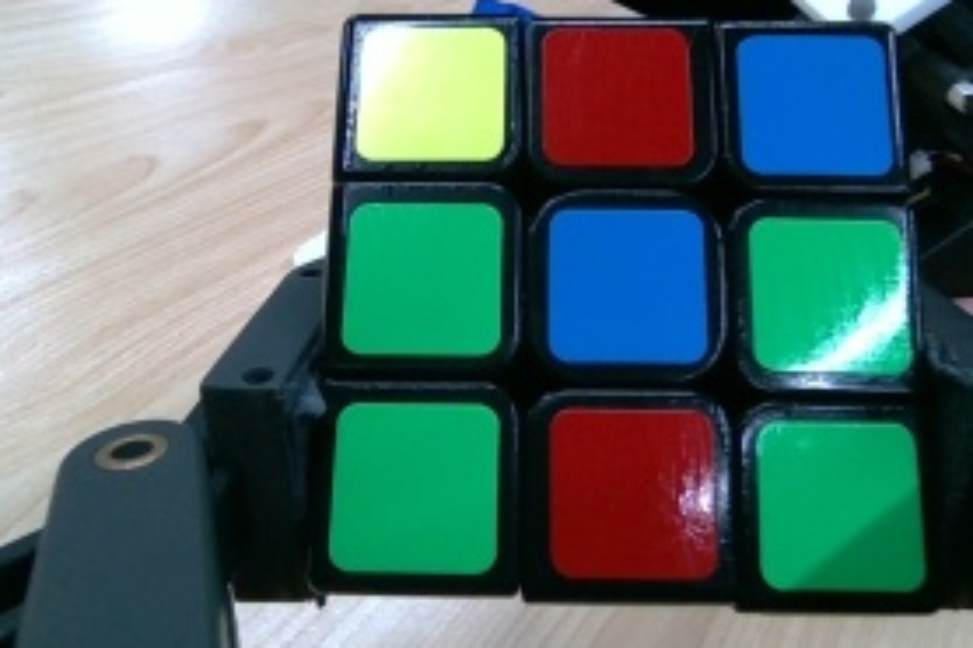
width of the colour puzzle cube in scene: 62 mm
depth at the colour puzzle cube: 77 mm
